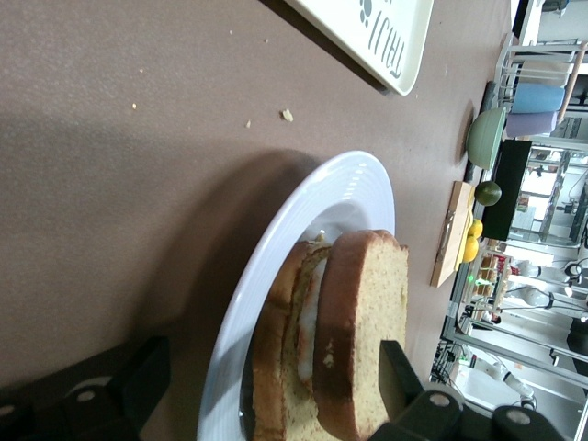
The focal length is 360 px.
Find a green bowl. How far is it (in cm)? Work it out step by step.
Pixel: (484, 133)
Edges: (476, 165), (491, 110)
Size in the image = √((491 − 476)² + (165 − 110)²) = 57 px
Physical size ≈ 11.4 cm
Depth = focal length × physical size ÷ size in the image = 360 × 11.4 ÷ 57 = 72.0 cm
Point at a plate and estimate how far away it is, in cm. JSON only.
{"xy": [345, 197], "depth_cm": 20.2}
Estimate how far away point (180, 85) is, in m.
0.13
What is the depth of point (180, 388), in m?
0.17
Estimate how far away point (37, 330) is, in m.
0.11
